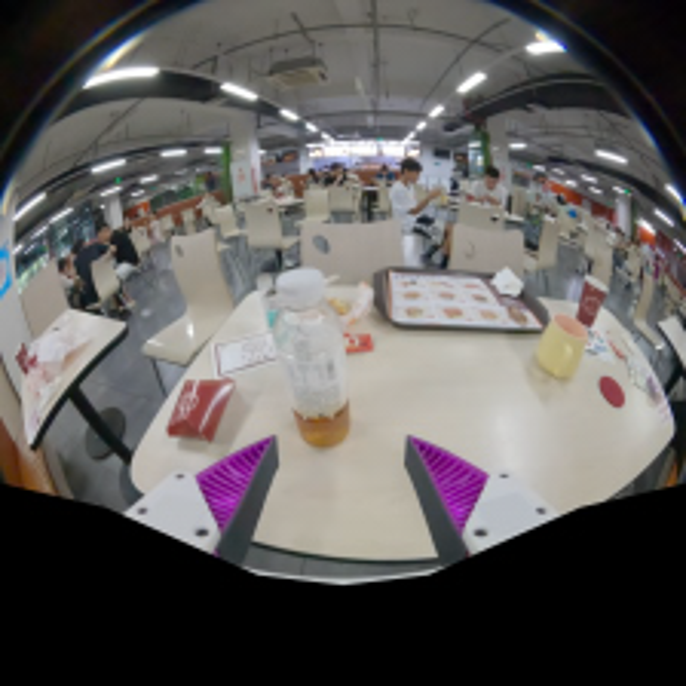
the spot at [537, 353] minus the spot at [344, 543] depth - 19cm
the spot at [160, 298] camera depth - 272cm
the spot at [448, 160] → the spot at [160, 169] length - 845cm
